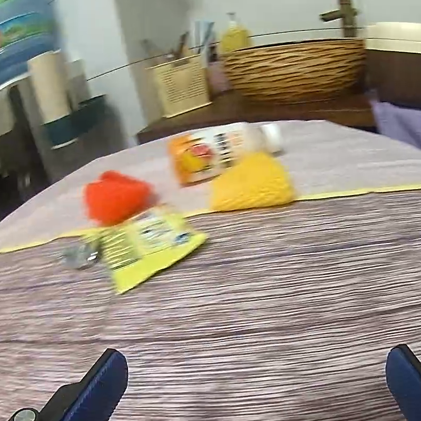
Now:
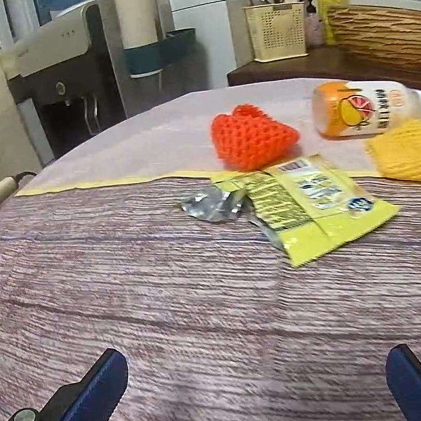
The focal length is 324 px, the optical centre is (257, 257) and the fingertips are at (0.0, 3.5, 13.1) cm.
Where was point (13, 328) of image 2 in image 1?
out of view
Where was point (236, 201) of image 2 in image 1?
[92, 251]
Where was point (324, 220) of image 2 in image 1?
[151, 256]
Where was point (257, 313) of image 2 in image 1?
[88, 329]
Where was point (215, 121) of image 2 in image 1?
[86, 189]
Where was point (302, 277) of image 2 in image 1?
[123, 301]
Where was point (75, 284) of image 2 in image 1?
out of view
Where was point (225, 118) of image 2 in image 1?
[91, 186]
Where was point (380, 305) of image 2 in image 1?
[173, 315]
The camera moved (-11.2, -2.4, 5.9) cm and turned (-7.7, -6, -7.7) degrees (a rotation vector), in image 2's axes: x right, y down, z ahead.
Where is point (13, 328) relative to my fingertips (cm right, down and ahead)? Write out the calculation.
Match in image 1: out of view, so can't triangulate
Estimated depth ≈ 19.1 cm
Right of the camera ≈ -18.6 cm
Down from the camera ≈ 5.4 cm
Offset = (right, down, depth) − fingertips = (-18.6, 5.4, 19.1) − (0.0, 3.5, 13.1) = (-18.6, 1.9, 6.0) cm
Would closing now pinch that exact spot? no
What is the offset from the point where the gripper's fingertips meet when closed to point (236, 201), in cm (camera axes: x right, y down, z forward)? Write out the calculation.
Match in image 1: (92, 251)
Lens distortion: too large to triangulate
Estimated depth ≈ 25.3 cm
Right of the camera = (x − centre x) × depth ÷ focal length = (236 − 257) × 25.3 ÷ 324 = -1.6 cm
Down from the camera = (y − centre y) × depth ÷ focal length = (201 − 257) × 25.3 ÷ 324 = -4.4 cm
Offset = (right, down, depth) − fingertips = (-1.6, -4.4, 25.3) − (0.0, 3.5, 13.1) = (-1.6, -7.9, 12.2) cm
Would closing now pinch that exact spot? no
